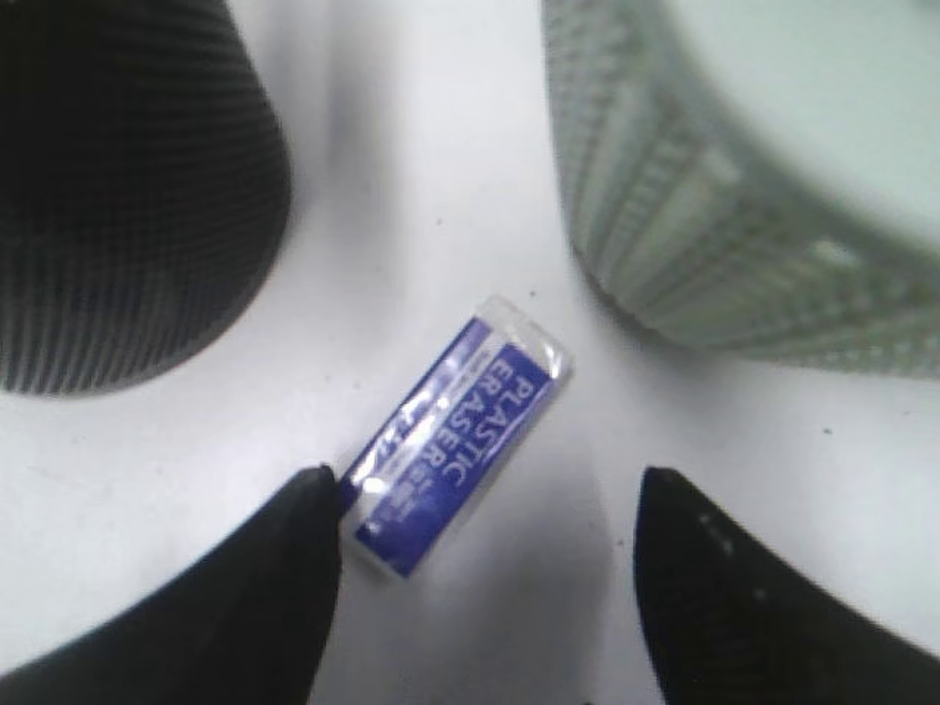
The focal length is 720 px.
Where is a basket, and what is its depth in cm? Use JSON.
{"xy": [705, 221], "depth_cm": 6.4}
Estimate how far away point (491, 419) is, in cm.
13.2
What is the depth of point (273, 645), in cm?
8.7
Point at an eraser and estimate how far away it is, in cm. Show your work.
Pixel: (458, 432)
Edges: (361, 547), (540, 327)
Size in the image = sqrt((540 - 361)^2 + (547 - 327)^2) = 284 px
Actual size ≈ 5.1 cm
Depth = focal length * actual size / size in the image = 720 * 5.1 / 284 = 12.9 cm
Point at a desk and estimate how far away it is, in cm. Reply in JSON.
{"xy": [442, 206], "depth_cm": 14.6}
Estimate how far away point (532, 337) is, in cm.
13.6
